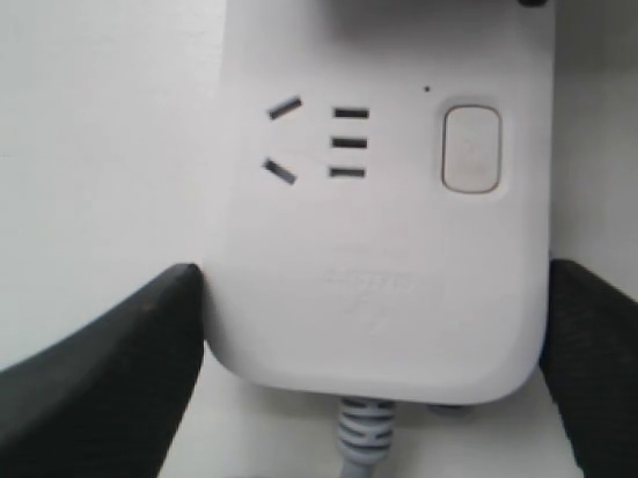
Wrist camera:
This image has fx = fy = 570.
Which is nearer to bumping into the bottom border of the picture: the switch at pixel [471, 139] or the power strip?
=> The power strip
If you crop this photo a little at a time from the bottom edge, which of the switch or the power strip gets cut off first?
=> The power strip
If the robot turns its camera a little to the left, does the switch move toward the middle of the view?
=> No
